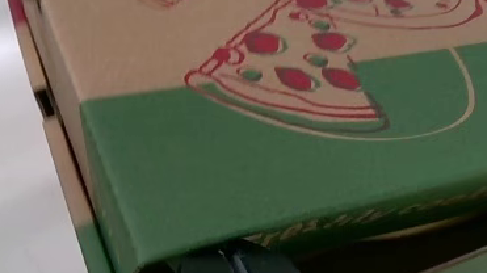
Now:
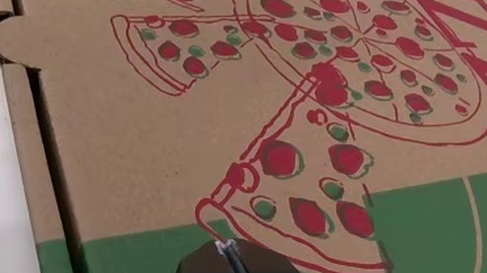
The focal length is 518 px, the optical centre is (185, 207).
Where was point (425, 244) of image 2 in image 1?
[411, 93]
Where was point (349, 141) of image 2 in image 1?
[331, 29]
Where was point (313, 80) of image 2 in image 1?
out of view
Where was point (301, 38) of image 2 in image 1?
out of view
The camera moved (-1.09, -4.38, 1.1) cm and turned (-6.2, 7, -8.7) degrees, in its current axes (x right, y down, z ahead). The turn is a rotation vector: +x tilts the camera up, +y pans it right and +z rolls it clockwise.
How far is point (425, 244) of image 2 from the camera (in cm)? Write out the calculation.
Match in image 1: (411, 93)
Lens distortion: small
Corrected for the turn = (411, 93) rotated by (6.2, -7, 8.7) degrees = (362, 70)
Disparity in y = 70 - 244 = -174 px
Pixels from centre = 70 - 207 = -137 px
Depth = (focal length * move down - pixels from centre * move ahead) / disparity = (518 * (-4.38) - (-137) * 1.1) / (-174) = (-2268.84 - (-150.7)) / (-174) = -2118.14 / (-174) = 12.2 cm
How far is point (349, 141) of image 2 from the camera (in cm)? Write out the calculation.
Match in image 1: (331, 29)
Lens distortion: small
Corrected for the turn = (331, 29) rotated by (6.2, -7, 8.7) degrees = (299, -10)
Disparity in y = -10 - 141 = -151 px
Pixels from centre = -10 - 207 = -217 px
Depth = (focal length * move down - pixels from centre * move ahead) / disparity = (518 * (-4.38) - (-217) * 1.1) / (-151) = (-2268.84 - (-238.7)) / (-151) = -2030.14 / (-151) = 13.4 cm
